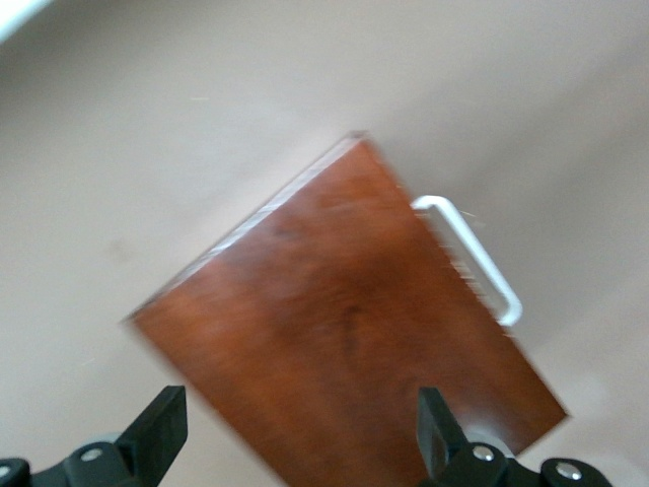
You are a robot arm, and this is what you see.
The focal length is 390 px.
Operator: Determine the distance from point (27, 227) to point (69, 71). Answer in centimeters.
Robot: ~20.9 centimeters
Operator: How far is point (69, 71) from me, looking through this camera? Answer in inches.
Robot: Roughly 19.3 inches.
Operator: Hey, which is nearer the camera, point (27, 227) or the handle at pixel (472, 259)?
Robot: It's the handle at pixel (472, 259).
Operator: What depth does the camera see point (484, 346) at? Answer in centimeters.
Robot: The camera is 36.1 centimeters from point (484, 346).
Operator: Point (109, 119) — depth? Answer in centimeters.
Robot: 50.2 centimeters, roughly.
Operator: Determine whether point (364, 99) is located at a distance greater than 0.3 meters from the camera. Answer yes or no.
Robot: yes
